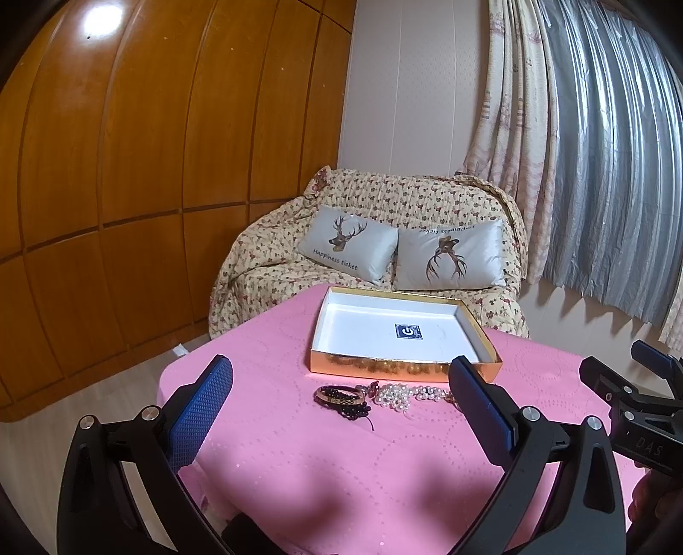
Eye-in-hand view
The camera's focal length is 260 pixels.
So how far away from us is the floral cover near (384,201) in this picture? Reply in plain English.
The distance from the camera to the floral cover near (384,201) is 1413 millimetres.
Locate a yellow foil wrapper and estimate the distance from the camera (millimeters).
I can't spot any yellow foil wrapper.
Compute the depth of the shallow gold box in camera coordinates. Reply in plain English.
From where the picture was taken, the shallow gold box is about 371 millimetres away.
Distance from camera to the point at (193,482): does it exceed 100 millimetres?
Yes
